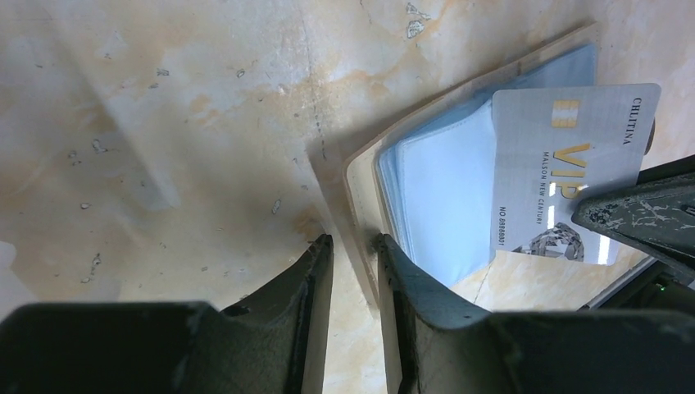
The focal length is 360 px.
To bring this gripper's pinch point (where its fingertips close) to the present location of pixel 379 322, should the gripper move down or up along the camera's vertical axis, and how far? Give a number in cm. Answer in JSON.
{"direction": "down", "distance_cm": 4.8}

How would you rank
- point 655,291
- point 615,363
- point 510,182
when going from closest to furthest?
point 615,363
point 510,182
point 655,291

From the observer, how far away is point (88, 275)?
0.373 ft

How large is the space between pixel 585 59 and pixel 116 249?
0.734 ft

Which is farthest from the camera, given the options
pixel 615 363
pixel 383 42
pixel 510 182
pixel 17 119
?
pixel 510 182

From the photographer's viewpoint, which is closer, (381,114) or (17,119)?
(17,119)

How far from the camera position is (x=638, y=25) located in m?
0.198

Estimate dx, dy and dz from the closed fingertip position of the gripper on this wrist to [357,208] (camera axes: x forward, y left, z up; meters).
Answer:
(0.002, -0.002, 0.014)

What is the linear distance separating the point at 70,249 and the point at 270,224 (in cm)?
6.3

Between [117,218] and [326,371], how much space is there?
12.7cm

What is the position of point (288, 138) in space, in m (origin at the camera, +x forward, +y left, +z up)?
(0.128, 0.024, 0.021)

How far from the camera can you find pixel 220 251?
0.132 metres

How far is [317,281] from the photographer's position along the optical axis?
0.333 ft

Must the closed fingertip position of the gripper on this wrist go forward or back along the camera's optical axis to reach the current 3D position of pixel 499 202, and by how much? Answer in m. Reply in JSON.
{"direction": "forward", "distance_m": 0.020}

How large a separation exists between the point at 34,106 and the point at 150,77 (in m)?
0.029

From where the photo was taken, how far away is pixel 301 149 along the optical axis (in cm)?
13.2

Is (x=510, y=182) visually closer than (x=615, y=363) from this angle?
No

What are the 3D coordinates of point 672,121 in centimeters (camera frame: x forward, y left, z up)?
(25.8, -23.5, 5.6)

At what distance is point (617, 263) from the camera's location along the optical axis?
1.016 feet

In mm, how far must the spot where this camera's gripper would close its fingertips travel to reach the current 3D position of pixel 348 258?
16

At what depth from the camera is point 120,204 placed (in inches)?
4.35

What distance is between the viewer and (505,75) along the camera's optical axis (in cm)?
16.5

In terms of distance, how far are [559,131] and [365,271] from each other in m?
0.103

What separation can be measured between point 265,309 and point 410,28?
0.374 feet

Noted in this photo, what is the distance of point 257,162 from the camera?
12.6 centimetres

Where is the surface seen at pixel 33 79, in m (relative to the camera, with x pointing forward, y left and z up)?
(0.090, 0.083, 0.030)
